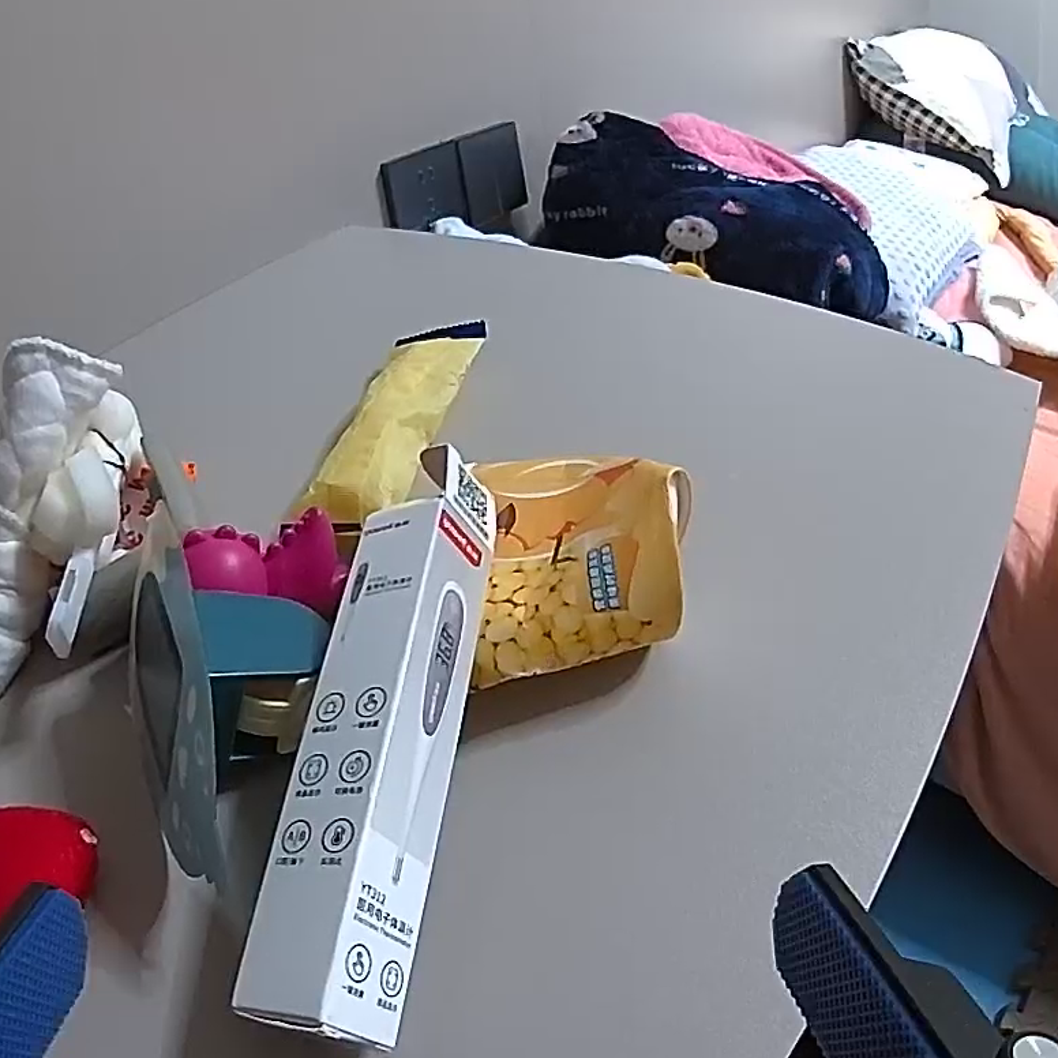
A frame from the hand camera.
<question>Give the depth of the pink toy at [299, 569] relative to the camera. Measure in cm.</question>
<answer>The range from the camera to the pink toy at [299, 569] is 25.6cm.</answer>
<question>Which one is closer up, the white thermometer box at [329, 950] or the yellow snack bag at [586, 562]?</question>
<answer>The white thermometer box at [329, 950] and the yellow snack bag at [586, 562] differ in depth, and the closer of them is the white thermometer box.</answer>
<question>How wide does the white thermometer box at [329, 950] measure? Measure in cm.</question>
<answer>To grasp the white thermometer box at [329, 950], the gripper must open about 3.5cm.</answer>
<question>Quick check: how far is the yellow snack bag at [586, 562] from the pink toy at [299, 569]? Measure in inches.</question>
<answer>The 3D distance between the yellow snack bag at [586, 562] and the pink toy at [299, 569] comes to 3.5in.</answer>
